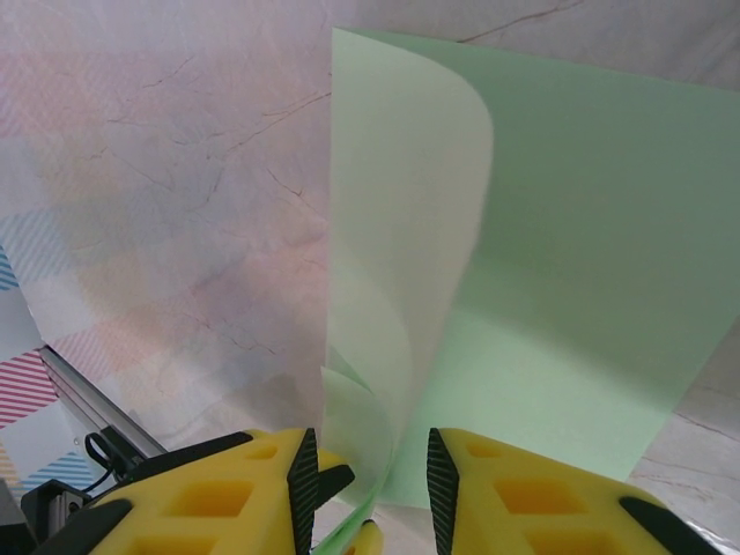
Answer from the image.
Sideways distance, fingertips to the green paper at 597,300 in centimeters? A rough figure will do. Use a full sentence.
Centering the tool tip on the green paper at 597,300 calls for a sideways translation of 5 cm right.
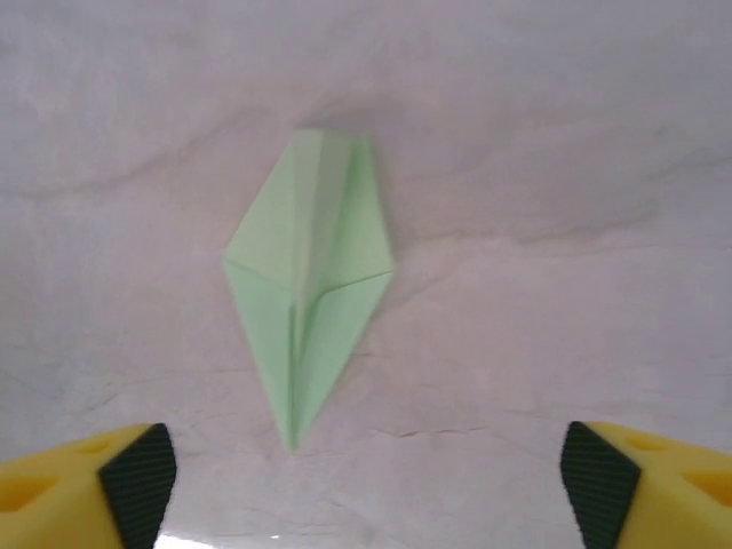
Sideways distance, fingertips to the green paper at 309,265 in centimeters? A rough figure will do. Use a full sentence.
Centering the tool tip on the green paper at 309,265 calls for a sideways translation of 4 cm left.
